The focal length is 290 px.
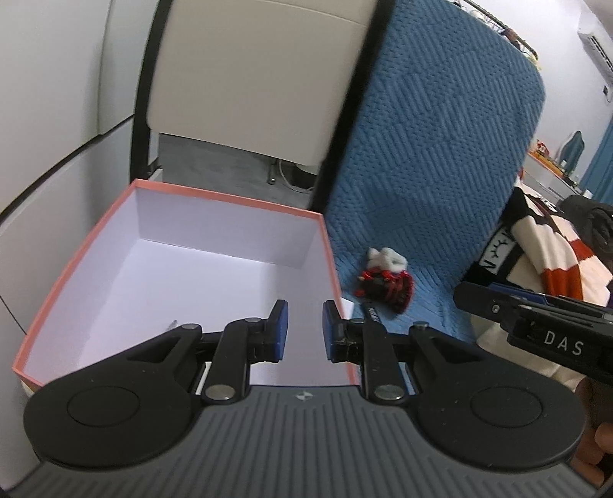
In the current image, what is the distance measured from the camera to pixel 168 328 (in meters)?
0.346

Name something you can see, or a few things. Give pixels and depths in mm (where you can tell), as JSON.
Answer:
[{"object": "slim black stick", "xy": [374, 315]}, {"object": "box", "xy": [230, 199], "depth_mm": 422}]

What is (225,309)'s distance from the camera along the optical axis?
0.400m

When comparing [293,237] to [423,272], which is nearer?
[293,237]

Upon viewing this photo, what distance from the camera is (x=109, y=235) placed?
329 mm

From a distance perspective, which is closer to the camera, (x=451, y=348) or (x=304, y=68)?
(x=451, y=348)

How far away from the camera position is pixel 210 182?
1.421 meters

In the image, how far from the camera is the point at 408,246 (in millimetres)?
525

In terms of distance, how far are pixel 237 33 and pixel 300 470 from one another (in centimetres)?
45.1

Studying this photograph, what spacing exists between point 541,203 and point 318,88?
854 millimetres

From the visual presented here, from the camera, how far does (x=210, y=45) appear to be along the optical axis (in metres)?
0.330

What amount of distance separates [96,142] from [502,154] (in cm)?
80.3

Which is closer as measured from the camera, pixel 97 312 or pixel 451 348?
pixel 451 348

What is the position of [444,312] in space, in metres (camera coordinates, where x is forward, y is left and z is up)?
(0.524, -0.280, -0.143)

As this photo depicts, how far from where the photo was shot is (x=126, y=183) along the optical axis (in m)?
0.675

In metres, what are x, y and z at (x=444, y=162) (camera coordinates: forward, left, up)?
(0.433, -0.233, 0.132)

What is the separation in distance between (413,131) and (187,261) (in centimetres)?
41.8

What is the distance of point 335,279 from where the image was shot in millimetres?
339
